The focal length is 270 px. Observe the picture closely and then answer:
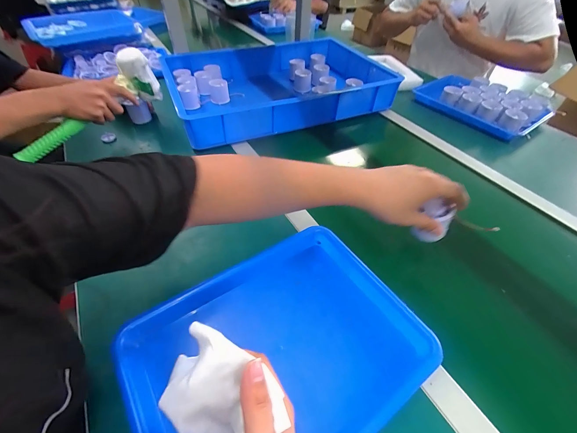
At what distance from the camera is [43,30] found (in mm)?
1006

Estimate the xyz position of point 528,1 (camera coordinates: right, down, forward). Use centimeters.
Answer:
(69.1, -61.8, 76.5)

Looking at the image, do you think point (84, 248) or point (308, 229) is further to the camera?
point (308, 229)

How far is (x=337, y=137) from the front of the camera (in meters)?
0.755

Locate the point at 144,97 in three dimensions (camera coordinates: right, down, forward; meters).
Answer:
(-0.371, -0.306, 0.686)

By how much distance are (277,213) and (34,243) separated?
0.249 meters

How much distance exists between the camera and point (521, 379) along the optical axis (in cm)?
40.7

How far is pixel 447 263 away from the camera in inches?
18.26

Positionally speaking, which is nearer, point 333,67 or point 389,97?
point 389,97

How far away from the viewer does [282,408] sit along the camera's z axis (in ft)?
0.715

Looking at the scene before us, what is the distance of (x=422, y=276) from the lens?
1.577 feet

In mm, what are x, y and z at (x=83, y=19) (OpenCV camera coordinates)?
(-799, -766, 1038)

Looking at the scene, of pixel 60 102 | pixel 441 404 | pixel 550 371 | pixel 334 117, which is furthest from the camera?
pixel 334 117

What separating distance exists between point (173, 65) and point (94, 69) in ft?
1.414

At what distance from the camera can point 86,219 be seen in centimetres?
22.6

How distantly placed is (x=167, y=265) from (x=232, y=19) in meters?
1.540

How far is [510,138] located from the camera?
0.673 m

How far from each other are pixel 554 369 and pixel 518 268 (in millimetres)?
147

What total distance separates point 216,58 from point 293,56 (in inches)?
10.01

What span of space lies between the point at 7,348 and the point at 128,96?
61.9cm

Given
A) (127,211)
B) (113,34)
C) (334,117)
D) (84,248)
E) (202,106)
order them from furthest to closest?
(113,34), (202,106), (334,117), (127,211), (84,248)

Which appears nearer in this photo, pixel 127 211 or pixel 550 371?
pixel 127 211

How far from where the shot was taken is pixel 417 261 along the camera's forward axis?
47.9cm
